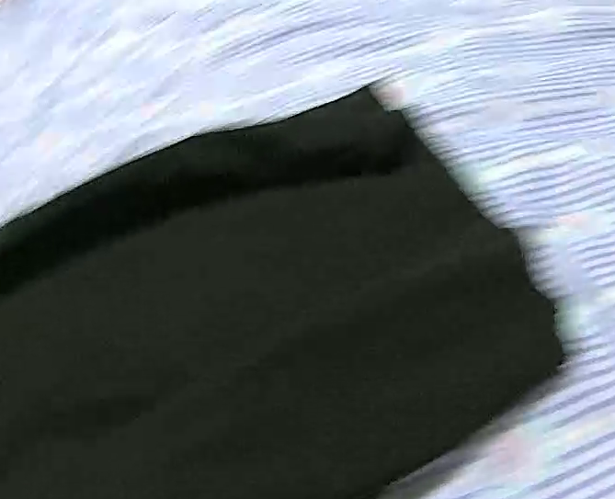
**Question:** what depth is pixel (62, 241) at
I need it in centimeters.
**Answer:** 29.4 cm

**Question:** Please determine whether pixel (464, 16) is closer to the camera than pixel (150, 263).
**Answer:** No

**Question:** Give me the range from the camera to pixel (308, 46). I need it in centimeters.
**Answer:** 43.6 cm

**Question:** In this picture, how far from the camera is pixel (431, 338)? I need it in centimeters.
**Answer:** 21.4 cm

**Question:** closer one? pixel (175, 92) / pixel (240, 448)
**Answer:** Pixel (240, 448)

